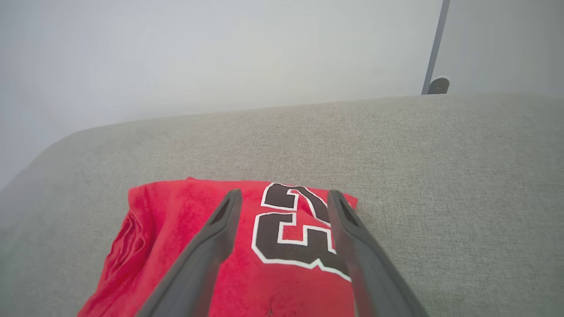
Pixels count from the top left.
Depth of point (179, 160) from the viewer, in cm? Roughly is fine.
I'd estimate 32cm.
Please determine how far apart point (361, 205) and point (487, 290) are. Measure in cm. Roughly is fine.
approx 11cm
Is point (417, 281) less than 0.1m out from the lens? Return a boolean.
False
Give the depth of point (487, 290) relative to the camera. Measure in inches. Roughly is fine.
It's about 6in away.
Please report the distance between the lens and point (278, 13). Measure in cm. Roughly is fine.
Looks like 44cm.
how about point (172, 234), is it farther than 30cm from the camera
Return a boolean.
False
